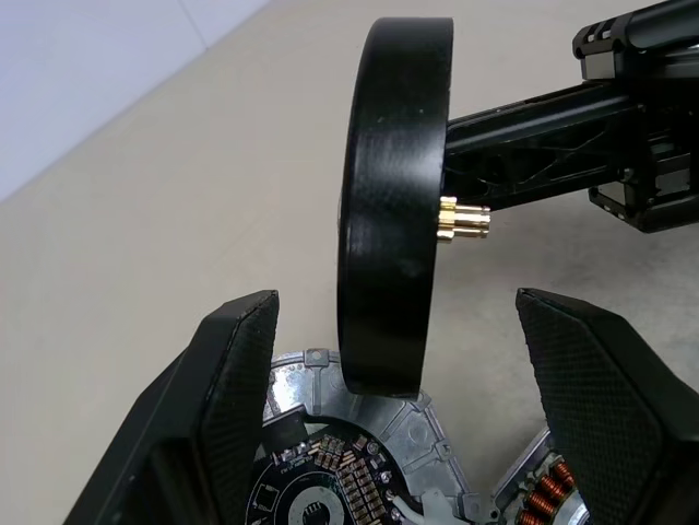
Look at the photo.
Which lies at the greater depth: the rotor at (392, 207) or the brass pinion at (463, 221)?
brass pinion

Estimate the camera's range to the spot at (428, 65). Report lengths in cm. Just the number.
8.3

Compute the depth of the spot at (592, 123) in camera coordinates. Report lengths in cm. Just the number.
11.1

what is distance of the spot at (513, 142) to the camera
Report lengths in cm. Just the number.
11.3

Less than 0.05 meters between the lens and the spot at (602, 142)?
No.

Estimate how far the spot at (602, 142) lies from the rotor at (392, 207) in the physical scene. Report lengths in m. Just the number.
0.073

